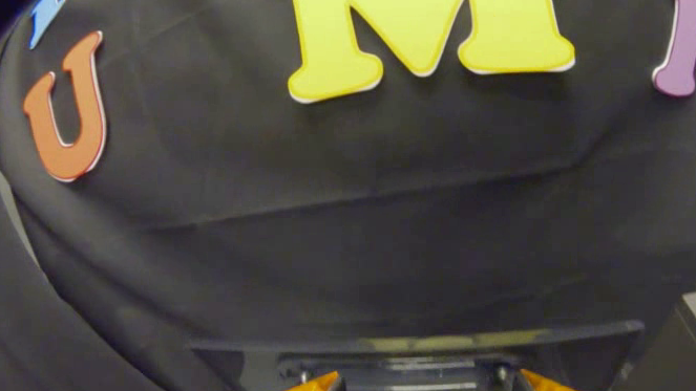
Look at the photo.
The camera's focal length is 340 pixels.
[INFO] depth of pixel (155, 237): 61.3cm
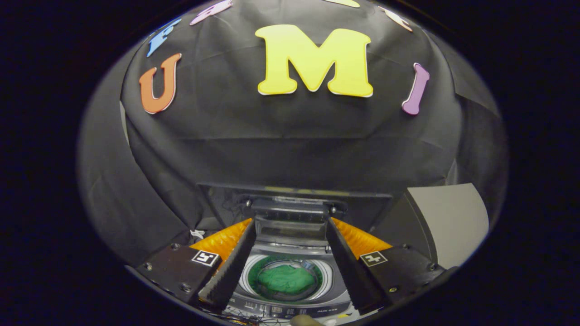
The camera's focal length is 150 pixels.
[INFO] depth of the dark ledge located at (295, 190): 24.2cm
